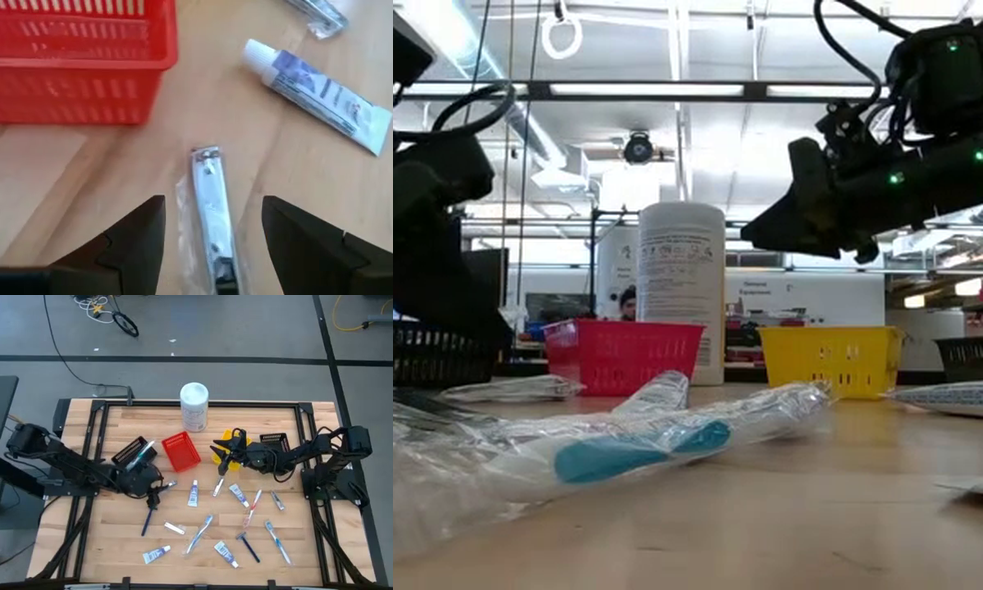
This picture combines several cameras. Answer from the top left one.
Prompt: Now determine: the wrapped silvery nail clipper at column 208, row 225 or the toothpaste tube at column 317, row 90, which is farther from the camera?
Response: toothpaste tube

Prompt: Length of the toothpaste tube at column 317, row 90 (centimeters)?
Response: 10.2

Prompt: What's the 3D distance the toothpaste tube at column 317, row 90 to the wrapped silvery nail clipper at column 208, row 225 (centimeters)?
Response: 10.6

